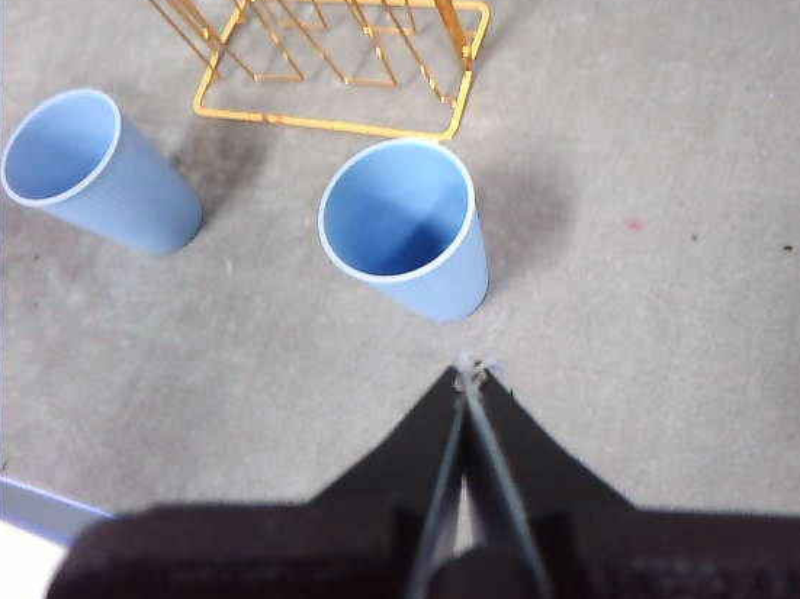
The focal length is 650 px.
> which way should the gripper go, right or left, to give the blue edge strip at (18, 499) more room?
Right
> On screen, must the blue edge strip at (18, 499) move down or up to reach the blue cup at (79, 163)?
Up
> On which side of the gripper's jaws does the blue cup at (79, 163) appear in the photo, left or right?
Left
